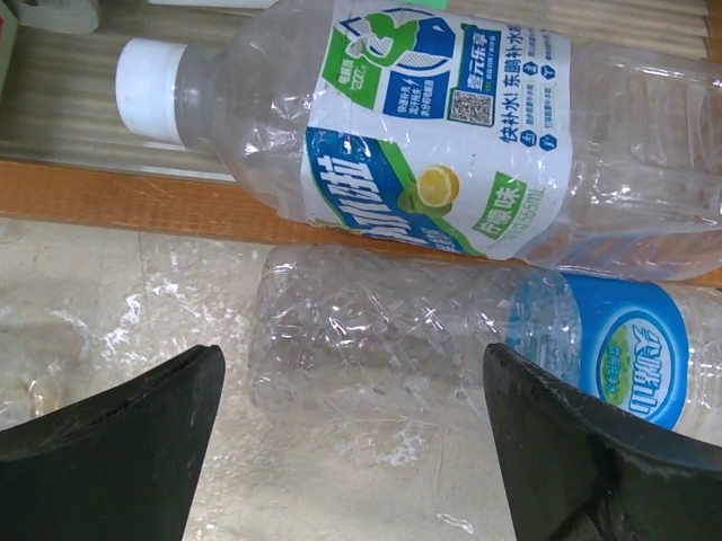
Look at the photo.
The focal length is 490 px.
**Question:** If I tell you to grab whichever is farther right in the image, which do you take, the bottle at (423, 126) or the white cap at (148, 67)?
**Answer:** the bottle

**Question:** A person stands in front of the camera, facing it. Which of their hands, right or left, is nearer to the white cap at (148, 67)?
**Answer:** right

